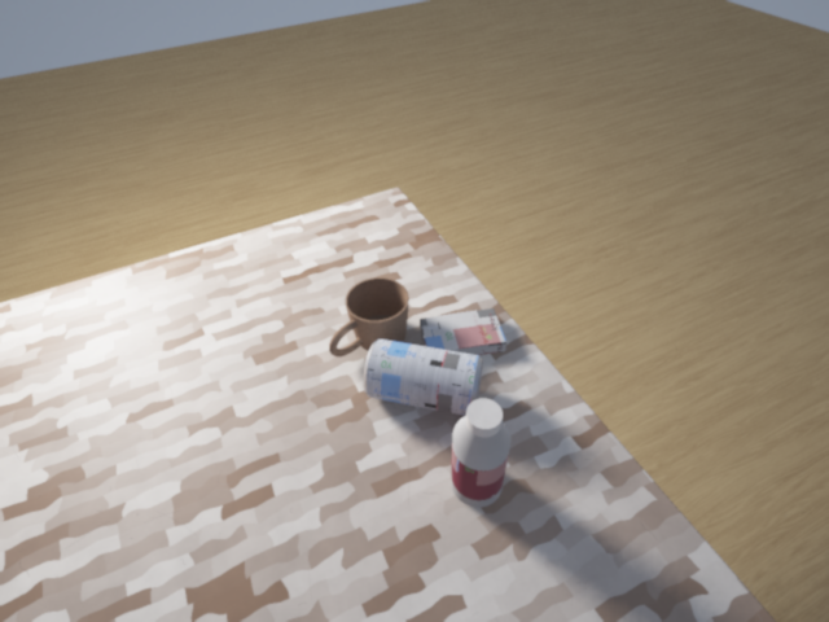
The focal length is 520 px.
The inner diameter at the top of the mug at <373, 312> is 2.8 inches.
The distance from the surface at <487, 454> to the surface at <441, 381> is 4.5 inches.
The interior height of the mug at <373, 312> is 2.3 inches.
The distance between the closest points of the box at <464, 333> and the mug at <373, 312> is 0.6 inches.
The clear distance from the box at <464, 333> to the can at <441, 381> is 0.6 inches.
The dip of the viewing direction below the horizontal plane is 46 deg.
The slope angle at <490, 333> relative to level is 0 deg.
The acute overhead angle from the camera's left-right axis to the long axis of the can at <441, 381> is 14 deg.
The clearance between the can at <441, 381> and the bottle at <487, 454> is 1.5 inches.
